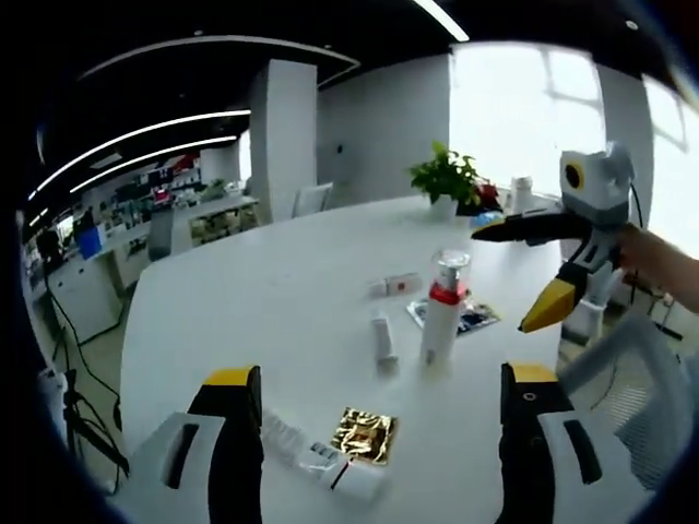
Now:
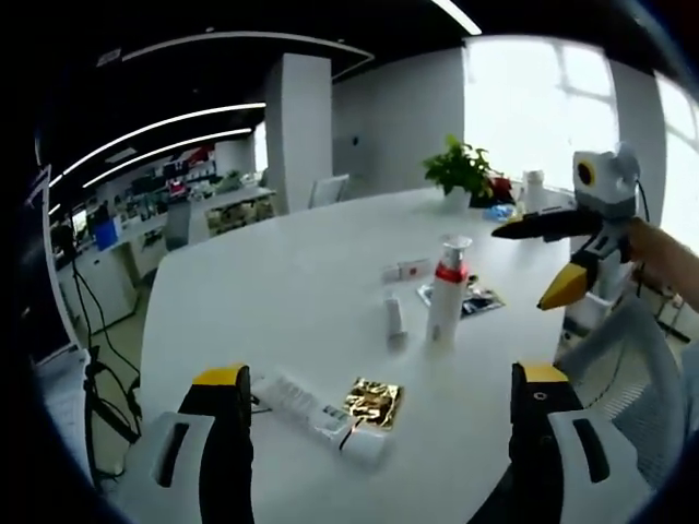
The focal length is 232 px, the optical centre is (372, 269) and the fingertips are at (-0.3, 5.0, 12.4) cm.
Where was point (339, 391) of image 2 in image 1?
[327, 423]
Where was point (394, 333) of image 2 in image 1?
[384, 357]
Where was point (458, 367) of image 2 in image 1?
[453, 393]
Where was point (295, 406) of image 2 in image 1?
[280, 442]
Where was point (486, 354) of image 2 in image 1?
[482, 376]
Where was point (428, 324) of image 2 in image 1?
[422, 348]
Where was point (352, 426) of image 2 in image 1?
[343, 465]
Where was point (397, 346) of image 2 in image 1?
[386, 371]
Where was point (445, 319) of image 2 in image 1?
[440, 342]
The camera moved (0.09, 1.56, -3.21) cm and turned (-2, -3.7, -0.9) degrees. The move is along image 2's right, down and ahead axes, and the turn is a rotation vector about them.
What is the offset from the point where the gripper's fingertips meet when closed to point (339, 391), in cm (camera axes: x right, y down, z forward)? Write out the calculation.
Match in image 1: (327, 423)
Lens distortion: too large to triangulate
Depth ~ 26.3 cm
Right of the camera ~ -4.2 cm
Down from the camera ~ 15.5 cm
Offset = (right, down, depth) - fingertips = (-4.2, 15.5, 26.3) - (-0.3, 5.0, 12.4) = (-3.9, 10.5, 13.9) cm
Between the fingers? no
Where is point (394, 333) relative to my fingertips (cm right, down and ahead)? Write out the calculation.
Match in image 1: (384, 357)
Lens distortion: too large to triangulate
Depth ~ 32.2 cm
Right of the camera ~ 3.2 cm
Down from the camera ~ 9.2 cm
Offset = (right, down, depth) - fingertips = (3.2, 9.2, 32.2) - (-0.3, 5.0, 12.4) = (3.5, 4.2, 19.8) cm
Between the fingers? no
